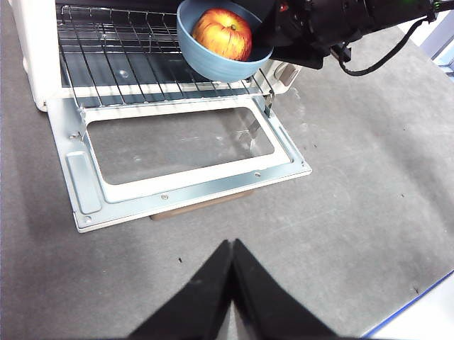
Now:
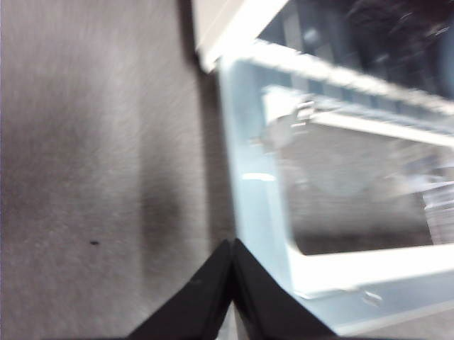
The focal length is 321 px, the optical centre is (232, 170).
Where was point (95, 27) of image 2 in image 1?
out of view
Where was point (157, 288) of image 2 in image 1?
[37, 227]
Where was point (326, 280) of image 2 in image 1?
[130, 193]
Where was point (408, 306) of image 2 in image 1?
[193, 197]
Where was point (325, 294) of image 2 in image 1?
[128, 199]
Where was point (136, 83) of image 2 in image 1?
[8, 131]
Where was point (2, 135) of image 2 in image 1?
out of view
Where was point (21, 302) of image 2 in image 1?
out of view
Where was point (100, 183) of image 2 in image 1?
out of view
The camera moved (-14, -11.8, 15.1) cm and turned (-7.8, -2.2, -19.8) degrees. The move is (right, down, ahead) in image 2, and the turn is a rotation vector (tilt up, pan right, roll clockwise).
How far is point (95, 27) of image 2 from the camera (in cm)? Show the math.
In image 1: out of view, so can't triangulate
Depth by eye ≈ 20.7 cm
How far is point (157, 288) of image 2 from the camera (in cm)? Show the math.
In image 1: (37, 227)
Lens distortion: small
With the camera's turn undone = (37, 227) rotated by (7.8, 2.2, 19.8) degrees = (53, 117)
Shift in y = 117 - 288 = -171 px
Pixels from centre = 117 - 170 = -53 px
Depth = (focal length · move down - pixels from centre · move ahead) / shift = (321 · (-11.8) - (-53) · 15.1) / (-171) = (-3787.8 - (-800.3)) / (-171) = -2987.5 / (-171) = 17.5 cm
